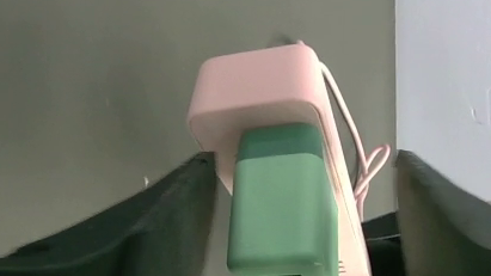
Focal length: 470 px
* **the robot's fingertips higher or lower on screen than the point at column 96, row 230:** Higher.
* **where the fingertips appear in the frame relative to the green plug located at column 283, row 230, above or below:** Above.
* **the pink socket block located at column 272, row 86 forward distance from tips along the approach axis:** 13 mm.
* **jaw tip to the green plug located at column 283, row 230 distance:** 31 mm.
